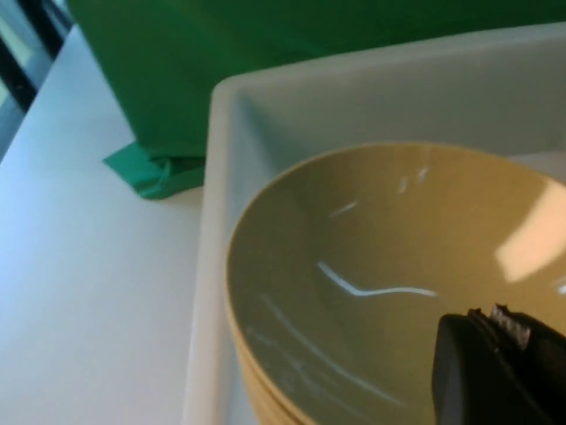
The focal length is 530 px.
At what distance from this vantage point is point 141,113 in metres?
0.657

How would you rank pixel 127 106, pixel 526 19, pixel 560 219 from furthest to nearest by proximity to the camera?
pixel 127 106, pixel 526 19, pixel 560 219

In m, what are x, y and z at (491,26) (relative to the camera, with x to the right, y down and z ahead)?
(0.204, -0.182, 0.527)

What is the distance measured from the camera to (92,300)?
0.579 m

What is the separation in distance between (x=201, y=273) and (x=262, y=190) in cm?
9.8

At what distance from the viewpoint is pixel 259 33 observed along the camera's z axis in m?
0.560

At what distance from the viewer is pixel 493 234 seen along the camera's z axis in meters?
0.325

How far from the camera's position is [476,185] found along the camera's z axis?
32.4cm

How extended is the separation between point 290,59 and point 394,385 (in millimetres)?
390

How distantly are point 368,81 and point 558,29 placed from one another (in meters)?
0.179

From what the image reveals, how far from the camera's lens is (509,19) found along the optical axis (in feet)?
1.709

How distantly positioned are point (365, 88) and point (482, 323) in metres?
0.444

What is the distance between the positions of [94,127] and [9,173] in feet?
0.440

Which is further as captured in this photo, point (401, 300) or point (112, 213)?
point (112, 213)

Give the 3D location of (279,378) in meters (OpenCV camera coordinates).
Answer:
(-0.002, 0.077, 0.248)

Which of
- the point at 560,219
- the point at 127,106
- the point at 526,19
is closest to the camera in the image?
the point at 560,219

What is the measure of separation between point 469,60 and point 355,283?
0.286m

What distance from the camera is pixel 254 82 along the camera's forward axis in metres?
0.519

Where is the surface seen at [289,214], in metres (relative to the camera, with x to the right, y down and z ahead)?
(0.004, 0.001, 0.316)

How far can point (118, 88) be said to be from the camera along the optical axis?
0.634 meters

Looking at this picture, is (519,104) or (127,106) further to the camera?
(127,106)

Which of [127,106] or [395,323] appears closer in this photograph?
[395,323]

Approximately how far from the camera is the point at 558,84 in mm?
525
